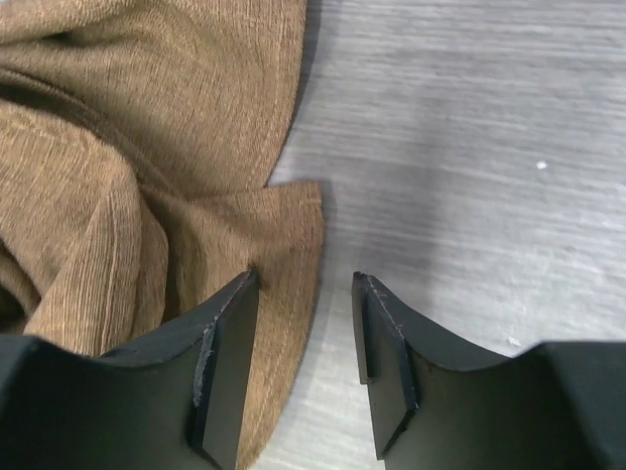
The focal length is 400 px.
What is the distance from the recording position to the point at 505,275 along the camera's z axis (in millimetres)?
136

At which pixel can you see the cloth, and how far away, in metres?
(120, 175), 0.137 metres

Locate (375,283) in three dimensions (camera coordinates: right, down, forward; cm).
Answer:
(2.1, 1.6, 13.0)

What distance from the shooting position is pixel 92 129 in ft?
0.50

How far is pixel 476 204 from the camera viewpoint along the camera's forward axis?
0.439 ft

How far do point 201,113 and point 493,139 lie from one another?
0.347ft

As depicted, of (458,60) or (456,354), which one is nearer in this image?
(456,354)

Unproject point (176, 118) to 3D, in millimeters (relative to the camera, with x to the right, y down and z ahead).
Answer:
(-53, -45, 153)

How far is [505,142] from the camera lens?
0.13m

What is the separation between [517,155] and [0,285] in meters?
0.20

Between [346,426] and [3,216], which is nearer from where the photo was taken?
[3,216]

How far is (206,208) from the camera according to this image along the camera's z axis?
0.509 ft

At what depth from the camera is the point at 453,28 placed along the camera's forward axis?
0.416 feet

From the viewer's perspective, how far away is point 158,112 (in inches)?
6.05

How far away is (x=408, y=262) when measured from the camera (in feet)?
0.48

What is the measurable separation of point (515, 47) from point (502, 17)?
0.033ft

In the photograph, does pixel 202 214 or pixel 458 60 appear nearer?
pixel 458 60

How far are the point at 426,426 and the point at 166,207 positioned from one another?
125mm
